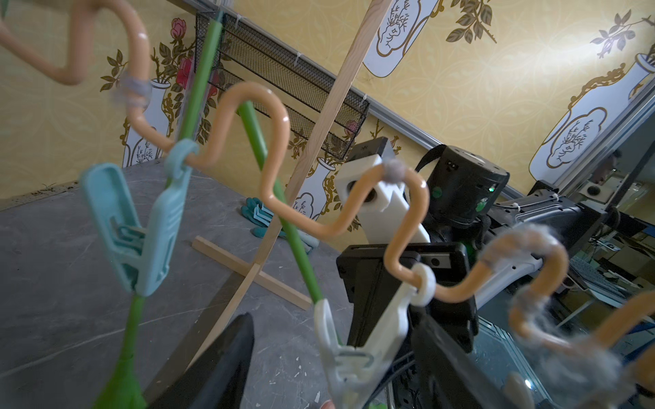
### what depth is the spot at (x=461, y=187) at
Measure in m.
Its depth is about 0.198 m.

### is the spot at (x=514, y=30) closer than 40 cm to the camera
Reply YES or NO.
NO

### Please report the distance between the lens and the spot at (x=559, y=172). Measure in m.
About 0.648 m.

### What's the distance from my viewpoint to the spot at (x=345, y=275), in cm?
Close to 19.3 cm.

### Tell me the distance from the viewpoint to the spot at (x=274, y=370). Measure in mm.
It's 364 mm away.

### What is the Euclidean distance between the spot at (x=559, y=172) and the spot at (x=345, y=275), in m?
roughly 0.796 m

